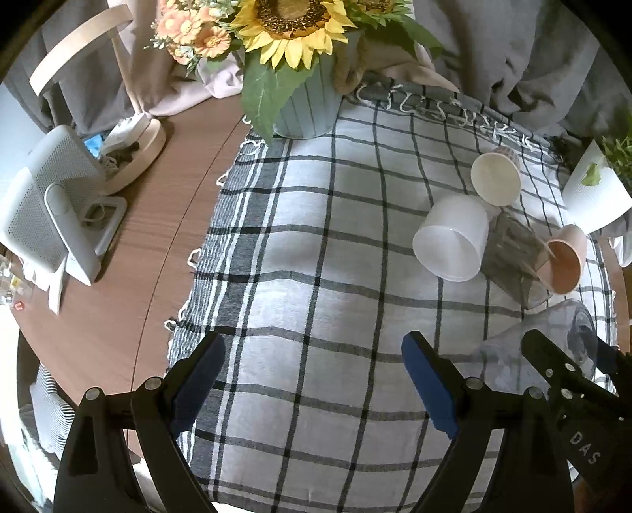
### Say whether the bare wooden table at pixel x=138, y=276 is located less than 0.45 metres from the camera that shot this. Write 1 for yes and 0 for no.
1

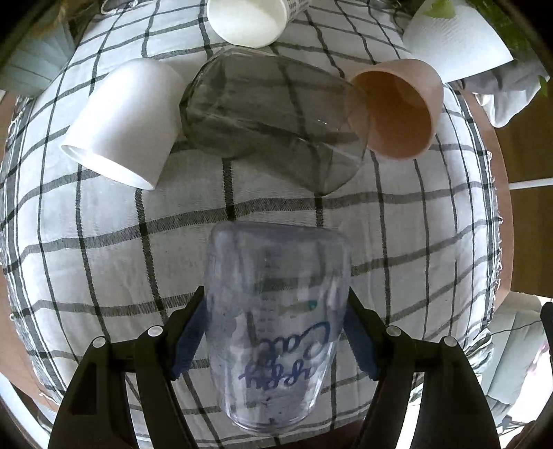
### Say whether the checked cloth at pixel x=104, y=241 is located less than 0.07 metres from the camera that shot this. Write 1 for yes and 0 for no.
0

